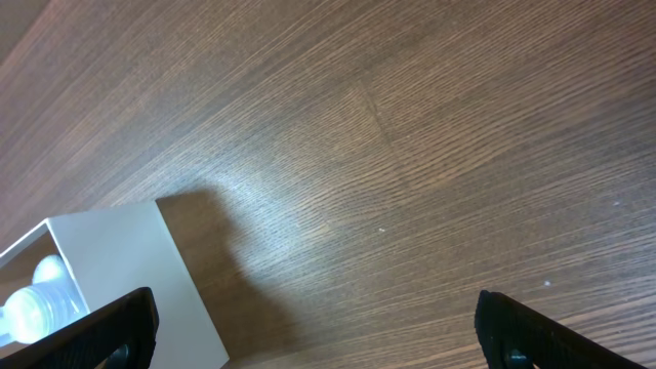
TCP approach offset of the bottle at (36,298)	112 mm
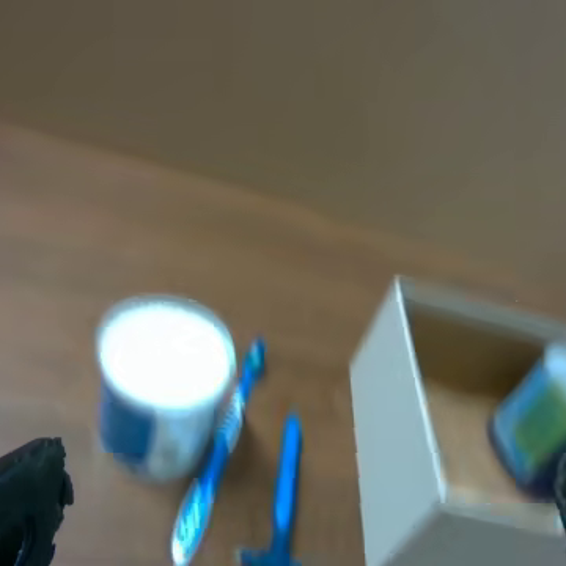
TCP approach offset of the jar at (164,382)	161 mm
